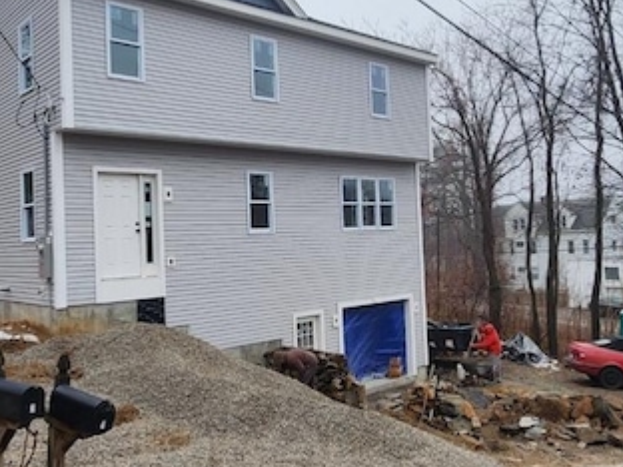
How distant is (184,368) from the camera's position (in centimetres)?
976

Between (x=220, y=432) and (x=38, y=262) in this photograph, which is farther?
(x=38, y=262)

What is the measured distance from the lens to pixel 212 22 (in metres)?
14.0

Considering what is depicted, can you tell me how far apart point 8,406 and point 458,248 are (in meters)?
38.7

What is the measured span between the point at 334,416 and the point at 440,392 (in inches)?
234

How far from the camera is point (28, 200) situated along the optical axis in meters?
13.0

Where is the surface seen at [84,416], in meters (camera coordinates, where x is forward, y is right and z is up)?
(4.32, -1.35, -1.08)

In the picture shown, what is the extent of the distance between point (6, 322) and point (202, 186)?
435cm

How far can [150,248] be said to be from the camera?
1314 centimetres

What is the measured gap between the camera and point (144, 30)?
12812mm

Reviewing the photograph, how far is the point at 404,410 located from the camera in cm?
1297

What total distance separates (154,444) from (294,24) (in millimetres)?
10674

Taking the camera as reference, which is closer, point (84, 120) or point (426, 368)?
point (84, 120)

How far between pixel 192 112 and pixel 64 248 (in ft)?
11.7

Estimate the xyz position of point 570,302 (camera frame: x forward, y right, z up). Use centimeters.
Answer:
(4195, 1486, -392)

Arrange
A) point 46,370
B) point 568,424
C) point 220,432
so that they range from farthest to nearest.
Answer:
point 568,424
point 46,370
point 220,432

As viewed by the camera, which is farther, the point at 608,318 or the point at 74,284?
the point at 608,318

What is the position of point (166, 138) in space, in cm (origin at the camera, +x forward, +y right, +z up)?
(1310, -266, 175)

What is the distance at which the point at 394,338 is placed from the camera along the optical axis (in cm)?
1867

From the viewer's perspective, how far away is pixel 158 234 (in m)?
13.1

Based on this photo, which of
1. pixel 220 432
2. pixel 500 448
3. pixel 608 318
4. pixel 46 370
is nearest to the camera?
pixel 220 432

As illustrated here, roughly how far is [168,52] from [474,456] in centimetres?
871

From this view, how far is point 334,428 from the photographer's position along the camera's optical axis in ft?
28.1
